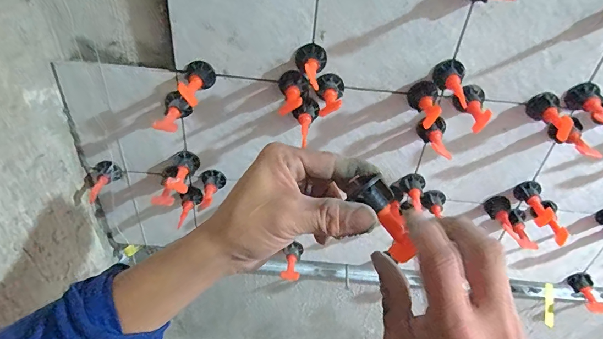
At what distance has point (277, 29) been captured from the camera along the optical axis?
1.262 ft

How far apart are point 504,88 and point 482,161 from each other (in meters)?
0.10

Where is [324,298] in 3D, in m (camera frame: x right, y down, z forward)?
(0.043, 0.241, 0.703)

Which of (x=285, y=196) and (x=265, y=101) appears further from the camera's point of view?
(x=265, y=101)

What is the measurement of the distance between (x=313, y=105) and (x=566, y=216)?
385 millimetres

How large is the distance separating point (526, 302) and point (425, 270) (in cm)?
61.2

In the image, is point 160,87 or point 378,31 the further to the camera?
point 160,87

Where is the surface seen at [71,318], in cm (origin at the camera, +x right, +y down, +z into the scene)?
(-16.8, 10.8, 27.4)

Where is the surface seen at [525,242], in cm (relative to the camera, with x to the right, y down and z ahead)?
(28.9, 9.5, 48.5)

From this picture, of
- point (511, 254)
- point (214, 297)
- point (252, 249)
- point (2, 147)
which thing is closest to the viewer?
point (252, 249)

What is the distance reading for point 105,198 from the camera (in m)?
0.54

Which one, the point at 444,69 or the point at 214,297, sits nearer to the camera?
the point at 444,69

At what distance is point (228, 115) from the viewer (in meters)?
0.45

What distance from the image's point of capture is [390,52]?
394 millimetres

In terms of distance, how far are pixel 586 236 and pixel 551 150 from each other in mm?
181

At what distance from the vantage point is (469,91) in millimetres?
416

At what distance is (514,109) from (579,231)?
242mm

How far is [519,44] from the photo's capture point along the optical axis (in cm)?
38.0

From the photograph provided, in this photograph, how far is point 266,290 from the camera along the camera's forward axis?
2.289 ft

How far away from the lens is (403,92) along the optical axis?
422mm

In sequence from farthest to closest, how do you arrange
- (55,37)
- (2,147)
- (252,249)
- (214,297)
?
(214,297) > (55,37) > (2,147) > (252,249)

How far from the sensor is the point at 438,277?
20.3cm

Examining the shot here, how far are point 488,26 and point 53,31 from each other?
459mm
